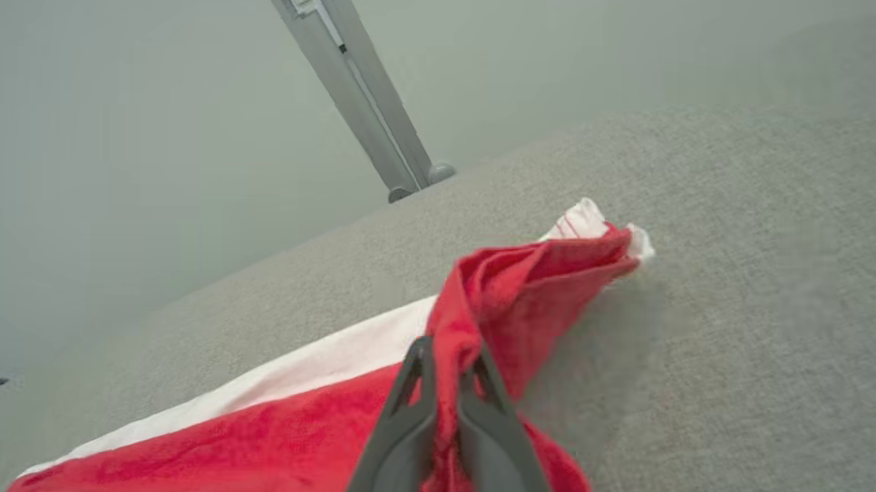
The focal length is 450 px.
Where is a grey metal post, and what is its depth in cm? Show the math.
Pixel: (360, 75)
Edge pixels: (331, 97), (383, 67)
Apparent span = sqrt((383 - 331)**2 + (97 - 67)**2) = 60 px
Physical span ~ 7.4 cm
Depth = focal length * physical span / apparent span = 450 * 7.4 / 60 = 55.5 cm
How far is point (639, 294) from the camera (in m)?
0.184
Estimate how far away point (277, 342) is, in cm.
27.1
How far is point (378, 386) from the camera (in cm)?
18.3
